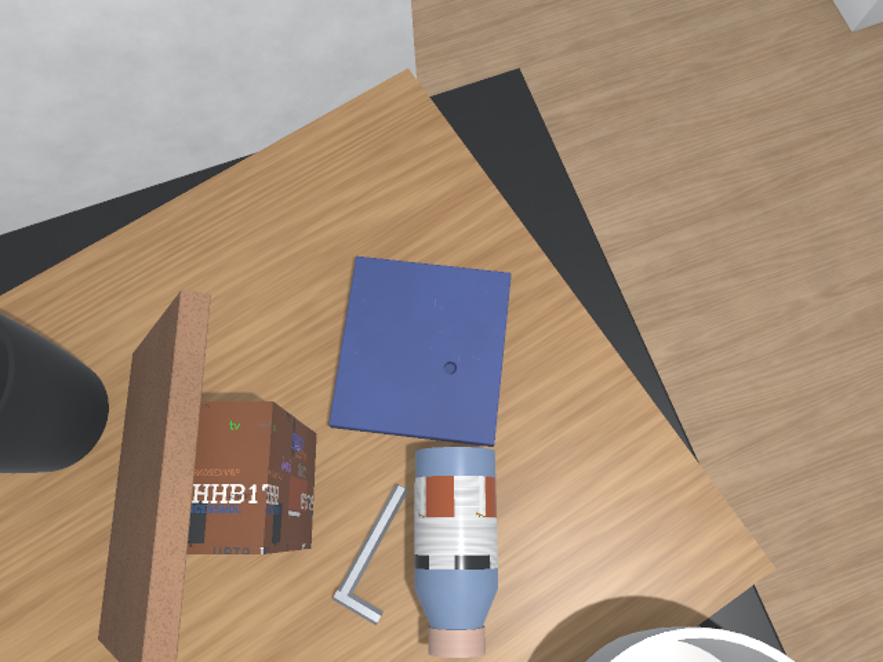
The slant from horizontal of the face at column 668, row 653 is 0°.
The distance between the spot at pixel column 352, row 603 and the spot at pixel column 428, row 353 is 14.7cm.
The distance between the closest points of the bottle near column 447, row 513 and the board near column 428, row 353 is 0.5cm.
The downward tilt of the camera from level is 74°.
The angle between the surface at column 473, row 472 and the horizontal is 26°.
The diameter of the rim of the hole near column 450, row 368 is 0.8cm.
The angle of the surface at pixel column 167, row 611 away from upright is 59°.
